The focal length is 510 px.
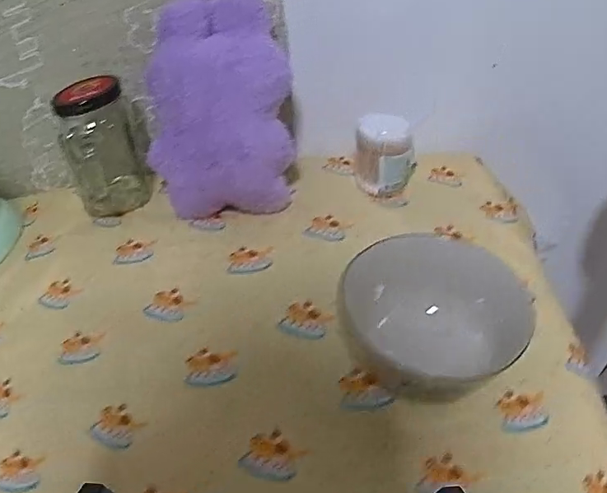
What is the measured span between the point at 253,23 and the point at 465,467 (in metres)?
0.417

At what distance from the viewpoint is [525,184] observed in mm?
632

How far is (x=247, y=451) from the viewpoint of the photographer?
30.8 cm

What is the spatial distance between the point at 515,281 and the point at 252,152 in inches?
9.98

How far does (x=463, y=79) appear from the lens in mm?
542

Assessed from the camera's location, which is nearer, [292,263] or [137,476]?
[137,476]

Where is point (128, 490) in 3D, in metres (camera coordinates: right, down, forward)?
(-0.115, 0.155, 0.287)

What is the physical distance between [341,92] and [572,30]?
0.946 ft

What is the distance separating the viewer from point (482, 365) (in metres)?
0.322

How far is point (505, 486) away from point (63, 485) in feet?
0.974

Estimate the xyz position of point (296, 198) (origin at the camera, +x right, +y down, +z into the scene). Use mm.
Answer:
(-7, -49, 522)

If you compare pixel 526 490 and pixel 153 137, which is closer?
pixel 526 490

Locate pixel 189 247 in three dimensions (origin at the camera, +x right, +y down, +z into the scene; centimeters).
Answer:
(-10.6, -0.1, 47.1)

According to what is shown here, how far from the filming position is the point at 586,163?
610 mm

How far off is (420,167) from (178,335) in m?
0.332

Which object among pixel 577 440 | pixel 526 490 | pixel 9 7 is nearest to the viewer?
pixel 526 490

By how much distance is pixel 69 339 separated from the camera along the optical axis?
1.279 ft

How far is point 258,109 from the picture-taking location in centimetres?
45.4

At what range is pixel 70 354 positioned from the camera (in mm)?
378

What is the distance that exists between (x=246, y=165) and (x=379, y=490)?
302 millimetres

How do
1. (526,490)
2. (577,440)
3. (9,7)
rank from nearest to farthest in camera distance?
(526,490), (577,440), (9,7)

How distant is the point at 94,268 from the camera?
45.6 cm

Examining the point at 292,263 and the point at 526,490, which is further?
the point at 292,263
